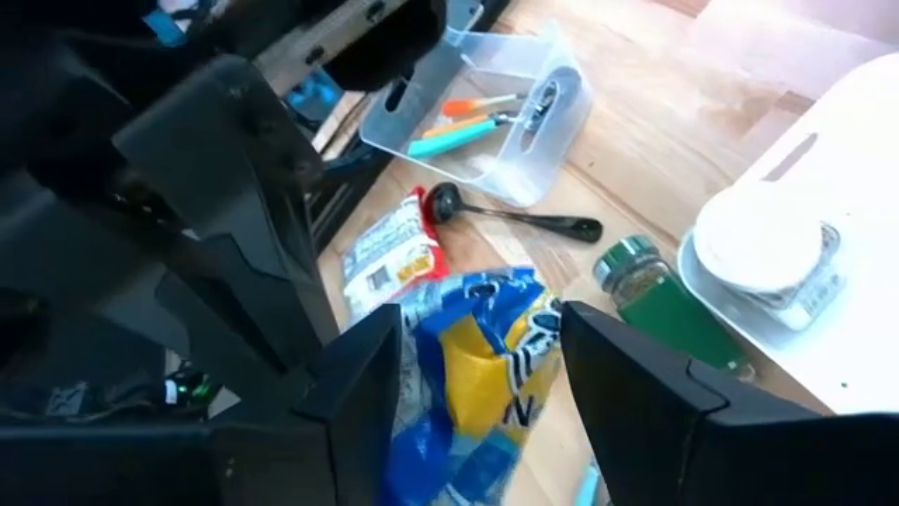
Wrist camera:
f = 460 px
For the green spice jar to switch to the other side of the gripper, must it move left or right in the camera's view? -> left
If the gripper must move toward the green spice jar, should it shift right or left in the camera image? -> right
Nudging the white lid sideways with fingers on its left side in the camera's view: away from the gripper or toward the gripper? -> away from the gripper
